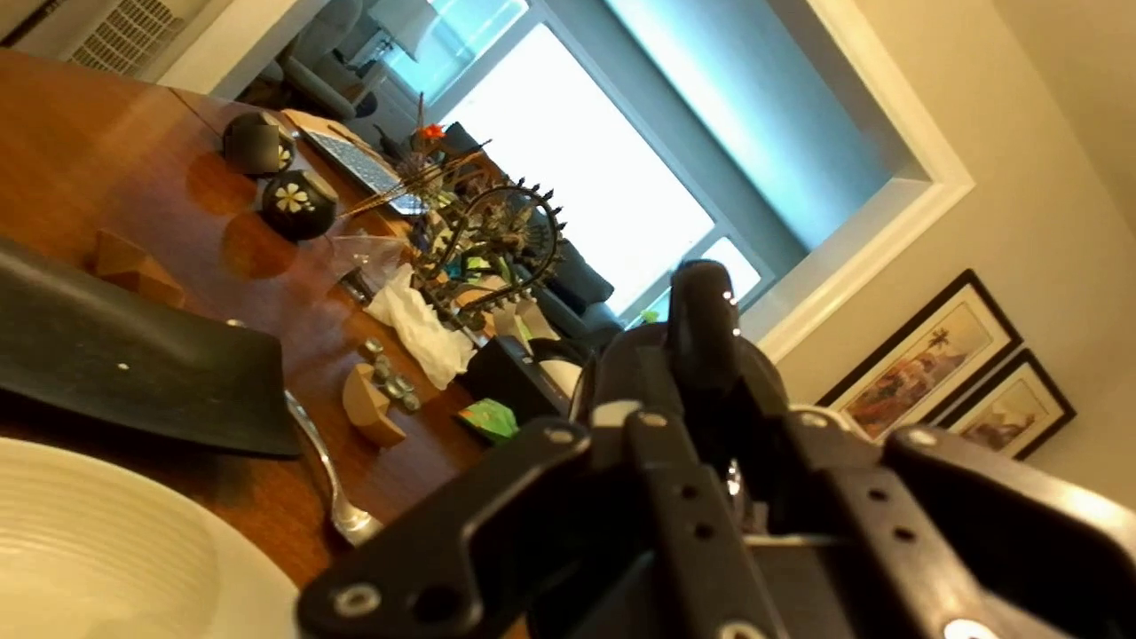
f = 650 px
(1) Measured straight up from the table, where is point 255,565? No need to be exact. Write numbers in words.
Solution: three centimetres
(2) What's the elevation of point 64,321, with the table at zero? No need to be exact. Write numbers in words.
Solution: two centimetres
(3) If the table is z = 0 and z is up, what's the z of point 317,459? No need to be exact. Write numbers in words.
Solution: zero centimetres
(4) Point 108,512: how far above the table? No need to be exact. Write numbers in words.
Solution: three centimetres
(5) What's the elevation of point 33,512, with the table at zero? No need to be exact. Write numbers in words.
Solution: two centimetres
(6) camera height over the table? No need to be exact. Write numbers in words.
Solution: twenty-two centimetres
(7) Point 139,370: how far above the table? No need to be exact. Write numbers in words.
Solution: two centimetres
